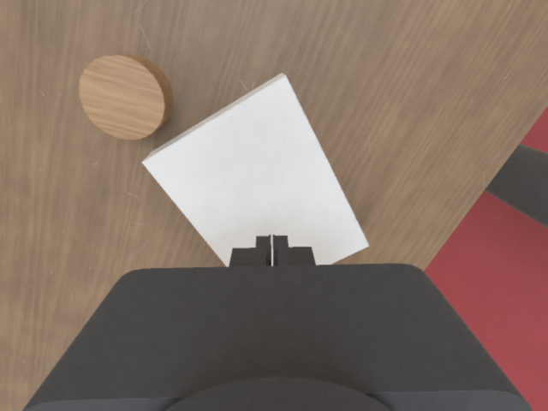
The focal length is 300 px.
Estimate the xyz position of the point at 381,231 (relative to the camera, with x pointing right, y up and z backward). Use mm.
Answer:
(98, -24, -277)

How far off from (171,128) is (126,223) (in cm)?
9.2

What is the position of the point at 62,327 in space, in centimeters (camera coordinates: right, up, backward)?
(-20.8, -12.0, -29.9)

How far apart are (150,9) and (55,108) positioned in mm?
94

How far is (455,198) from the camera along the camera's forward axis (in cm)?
26.7

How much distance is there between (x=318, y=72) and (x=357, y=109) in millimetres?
40

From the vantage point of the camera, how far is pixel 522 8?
0.668ft

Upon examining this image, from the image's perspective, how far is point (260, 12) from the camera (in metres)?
0.19

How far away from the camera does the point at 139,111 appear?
0.19 meters

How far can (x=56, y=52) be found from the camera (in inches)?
7.64

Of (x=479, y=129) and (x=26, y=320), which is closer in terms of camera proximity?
(x=479, y=129)

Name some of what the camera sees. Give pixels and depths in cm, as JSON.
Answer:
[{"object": "cylinder", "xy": [125, 95], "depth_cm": 18.5}, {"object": "box", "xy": [259, 178], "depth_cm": 21.6}]

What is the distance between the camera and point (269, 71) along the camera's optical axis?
0.685 ft

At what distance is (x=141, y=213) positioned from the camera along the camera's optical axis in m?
0.25

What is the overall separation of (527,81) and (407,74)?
0.09 metres

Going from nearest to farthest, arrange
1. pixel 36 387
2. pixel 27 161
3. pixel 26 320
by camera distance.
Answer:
pixel 27 161
pixel 26 320
pixel 36 387

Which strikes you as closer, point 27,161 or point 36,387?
point 27,161

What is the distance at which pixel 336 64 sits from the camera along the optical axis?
0.21 meters
